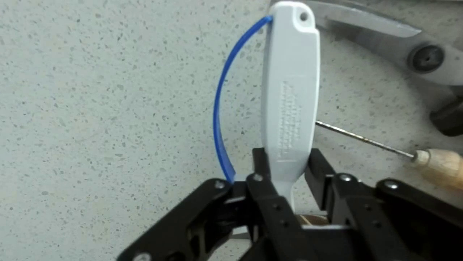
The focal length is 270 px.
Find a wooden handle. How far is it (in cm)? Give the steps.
Position in the image: (439, 162)
Edge pixels: (436, 184), (442, 149)
Span in pixels = √((442 − 436)² + (184 − 149)²) = 36 px
Real span ≈ 2.3 cm
Distance from the camera = focal length × real span ÷ span in pixels = 270 × 2.3 ÷ 36 = 17.2 cm
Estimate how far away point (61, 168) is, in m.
0.238
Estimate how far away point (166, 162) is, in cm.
22.4
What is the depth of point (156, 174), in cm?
22.9
